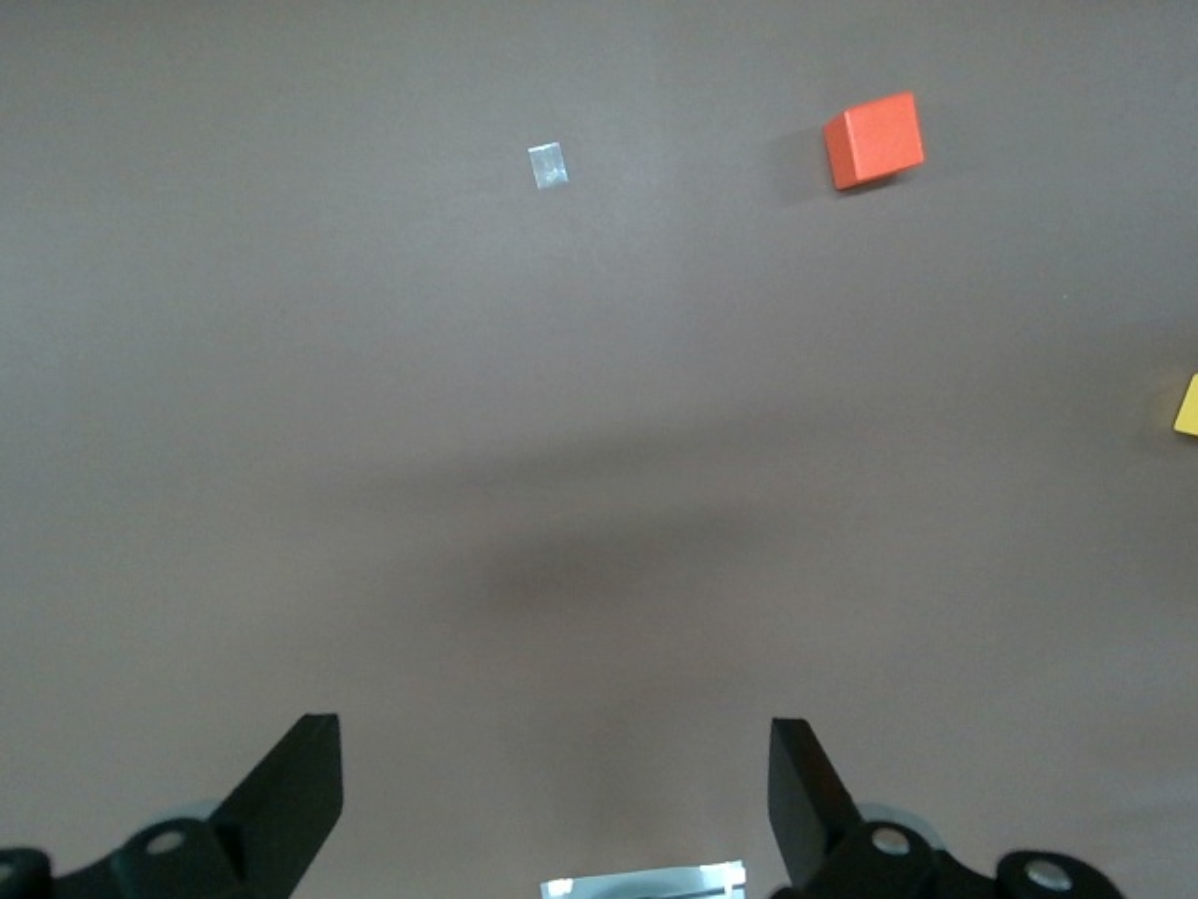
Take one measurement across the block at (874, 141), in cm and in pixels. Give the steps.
True size ≈ 5.0 cm
Edges: (863, 105), (885, 175)
Size in pixels = √((885 − 863)² + (175 − 105)²) = 73 px
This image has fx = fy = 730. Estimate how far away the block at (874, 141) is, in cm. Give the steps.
Depth = focal length × true size / size in pixels = 730 × 5.0 / 73 = 50.0 cm
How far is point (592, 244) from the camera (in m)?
0.564
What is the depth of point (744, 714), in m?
0.657
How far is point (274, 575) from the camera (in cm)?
61.5
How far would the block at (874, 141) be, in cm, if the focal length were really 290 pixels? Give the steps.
Depth = focal length × true size / size in pixels = 290 × 5.0 / 73 = 19.9 cm
